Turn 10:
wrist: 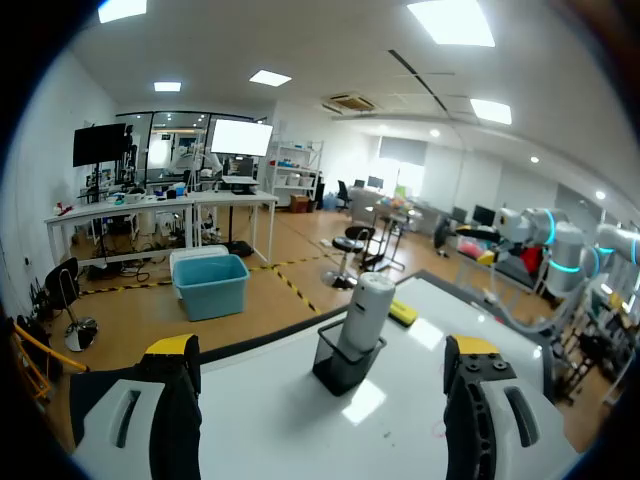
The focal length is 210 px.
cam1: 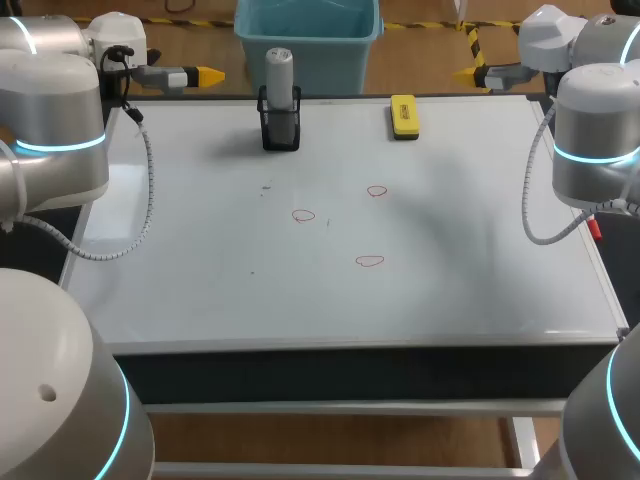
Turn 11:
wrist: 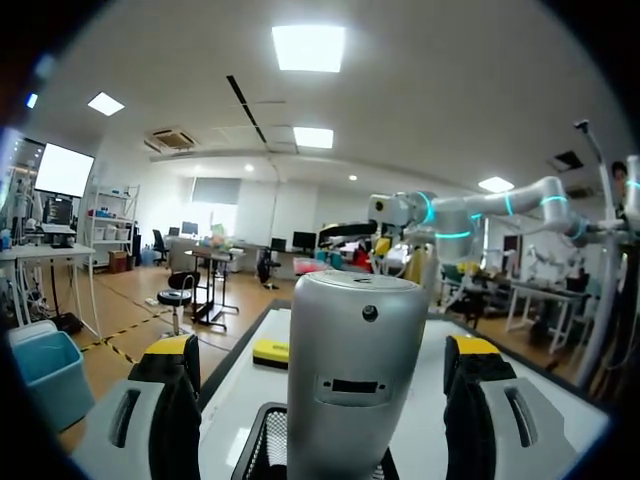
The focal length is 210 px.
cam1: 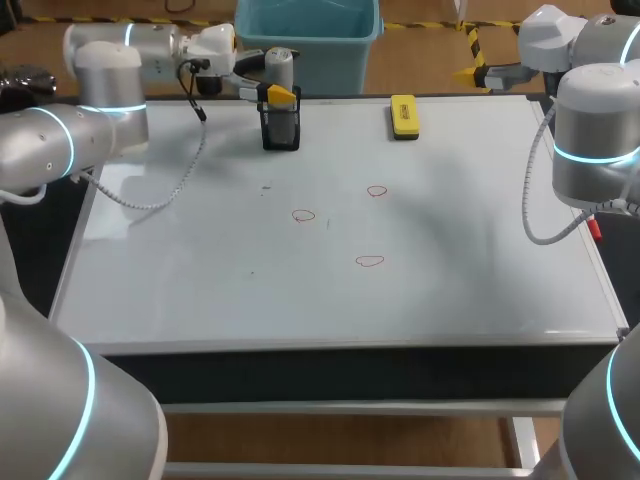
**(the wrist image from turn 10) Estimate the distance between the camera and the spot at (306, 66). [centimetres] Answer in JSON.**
{"result_cm": 221}

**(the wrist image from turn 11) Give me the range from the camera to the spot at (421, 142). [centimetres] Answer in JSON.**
{"result_cm": 261}

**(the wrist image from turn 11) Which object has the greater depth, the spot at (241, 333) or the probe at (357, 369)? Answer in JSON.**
{"result": "spot at (241, 333)"}

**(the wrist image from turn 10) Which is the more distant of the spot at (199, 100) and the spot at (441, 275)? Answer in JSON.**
{"result": "spot at (199, 100)"}

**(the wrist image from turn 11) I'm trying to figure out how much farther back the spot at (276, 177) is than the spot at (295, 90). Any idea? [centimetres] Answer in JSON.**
{"result_cm": 285}

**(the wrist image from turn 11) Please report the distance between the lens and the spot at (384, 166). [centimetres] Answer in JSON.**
{"result_cm": 375}

